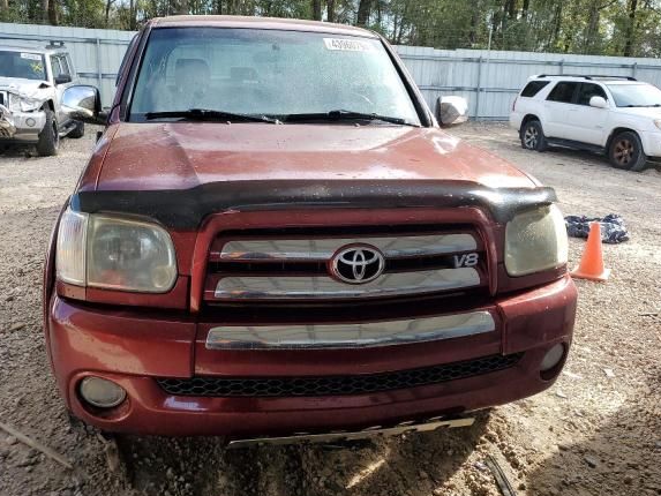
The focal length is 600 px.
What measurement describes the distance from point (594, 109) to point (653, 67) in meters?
12.3

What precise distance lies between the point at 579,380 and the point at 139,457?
2.36 m

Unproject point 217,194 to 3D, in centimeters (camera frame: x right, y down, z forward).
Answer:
(-34, -16, 180)

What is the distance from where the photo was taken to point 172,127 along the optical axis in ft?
8.88

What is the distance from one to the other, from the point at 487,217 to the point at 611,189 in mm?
8661

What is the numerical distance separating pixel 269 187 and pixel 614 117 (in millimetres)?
11512

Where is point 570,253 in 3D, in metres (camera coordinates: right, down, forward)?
(2.31, 0.05, 5.81)

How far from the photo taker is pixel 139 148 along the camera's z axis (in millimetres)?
2334

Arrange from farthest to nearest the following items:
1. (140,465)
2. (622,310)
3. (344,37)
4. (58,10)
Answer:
(58,10) > (622,310) > (344,37) > (140,465)

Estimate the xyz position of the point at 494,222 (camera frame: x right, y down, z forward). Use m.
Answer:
(0.55, -0.09, 2.02)

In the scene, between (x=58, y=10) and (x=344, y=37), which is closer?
(x=344, y=37)

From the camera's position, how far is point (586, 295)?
15.5 ft

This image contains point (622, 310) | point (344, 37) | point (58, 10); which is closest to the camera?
point (344, 37)

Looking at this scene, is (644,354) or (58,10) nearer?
(644,354)

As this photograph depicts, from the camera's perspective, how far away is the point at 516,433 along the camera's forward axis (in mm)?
2789

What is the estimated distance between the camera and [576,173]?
1109 centimetres

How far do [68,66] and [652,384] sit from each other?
1163 centimetres

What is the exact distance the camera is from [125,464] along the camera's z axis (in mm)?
2338

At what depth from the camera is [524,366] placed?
6.91ft

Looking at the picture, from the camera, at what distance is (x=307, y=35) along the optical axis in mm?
3515

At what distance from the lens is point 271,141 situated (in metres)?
2.45

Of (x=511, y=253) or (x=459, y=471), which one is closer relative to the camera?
(x=511, y=253)

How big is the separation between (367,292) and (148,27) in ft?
8.02
